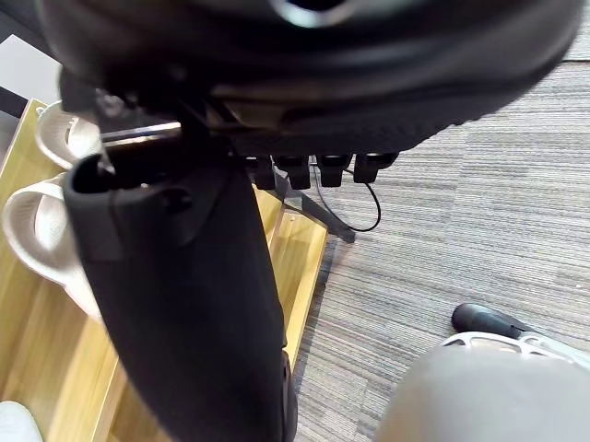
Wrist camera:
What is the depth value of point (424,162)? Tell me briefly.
Close to 23.7 inches.

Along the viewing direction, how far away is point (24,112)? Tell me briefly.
Looks like 12.3 inches.

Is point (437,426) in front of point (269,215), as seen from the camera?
yes

